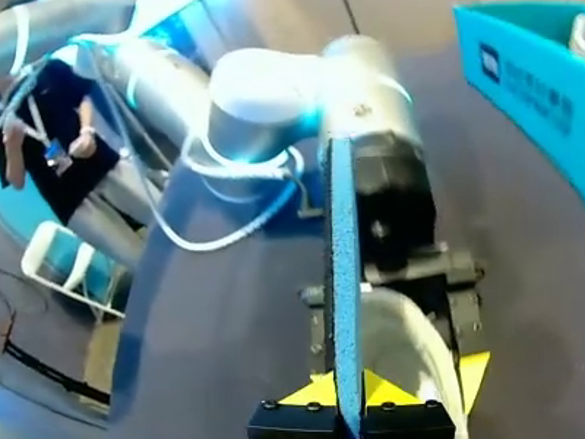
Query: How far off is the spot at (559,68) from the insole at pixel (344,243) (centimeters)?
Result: 29.6
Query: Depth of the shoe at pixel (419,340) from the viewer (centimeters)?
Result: 12.5
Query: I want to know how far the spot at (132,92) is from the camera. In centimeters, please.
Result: 37.1
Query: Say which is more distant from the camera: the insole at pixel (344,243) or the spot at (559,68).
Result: spot at (559,68)
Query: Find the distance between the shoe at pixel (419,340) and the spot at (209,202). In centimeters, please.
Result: 44.4
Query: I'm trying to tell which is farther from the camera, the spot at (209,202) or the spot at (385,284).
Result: spot at (209,202)
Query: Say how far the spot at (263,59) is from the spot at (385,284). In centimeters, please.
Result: 24.3
